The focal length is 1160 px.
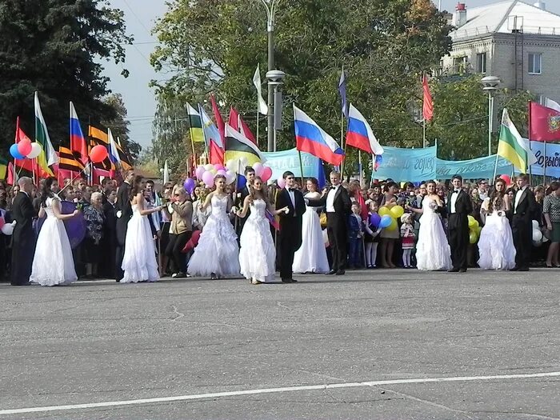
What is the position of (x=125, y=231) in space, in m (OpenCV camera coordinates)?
(-2.66, 0.37, 19.91)

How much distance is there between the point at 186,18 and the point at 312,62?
289 inches

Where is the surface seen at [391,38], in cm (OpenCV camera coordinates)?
(472, -723, 4891)

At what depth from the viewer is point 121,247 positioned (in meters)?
20.0

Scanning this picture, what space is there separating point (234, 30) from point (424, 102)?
10490mm

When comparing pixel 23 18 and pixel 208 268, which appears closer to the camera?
pixel 208 268

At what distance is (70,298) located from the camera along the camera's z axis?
1631cm

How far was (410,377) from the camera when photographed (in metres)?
9.32

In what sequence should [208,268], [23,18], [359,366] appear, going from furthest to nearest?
1. [23,18]
2. [208,268]
3. [359,366]

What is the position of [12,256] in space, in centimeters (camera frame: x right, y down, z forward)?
(-444, 77, 1919)

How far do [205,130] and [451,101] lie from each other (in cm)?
3372

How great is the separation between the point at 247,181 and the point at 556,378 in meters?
10.5

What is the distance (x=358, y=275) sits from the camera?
2073 cm

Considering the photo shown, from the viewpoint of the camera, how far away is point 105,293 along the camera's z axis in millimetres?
17047

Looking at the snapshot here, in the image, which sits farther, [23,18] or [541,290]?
[23,18]

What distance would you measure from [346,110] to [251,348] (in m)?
18.4

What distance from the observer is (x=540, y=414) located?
309 inches

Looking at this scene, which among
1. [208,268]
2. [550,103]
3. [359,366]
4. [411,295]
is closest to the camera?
[359,366]

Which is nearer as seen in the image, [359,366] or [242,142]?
[359,366]

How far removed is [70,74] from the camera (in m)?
46.1

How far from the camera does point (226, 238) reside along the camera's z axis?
19.6 metres

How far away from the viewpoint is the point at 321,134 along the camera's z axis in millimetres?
25484

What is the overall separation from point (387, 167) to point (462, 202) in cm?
660
